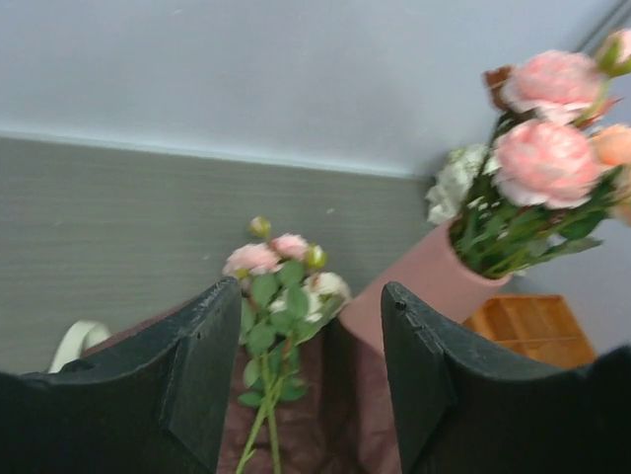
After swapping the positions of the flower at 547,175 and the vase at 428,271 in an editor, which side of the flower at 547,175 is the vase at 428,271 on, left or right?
right
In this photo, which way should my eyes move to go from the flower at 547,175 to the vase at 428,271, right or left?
left
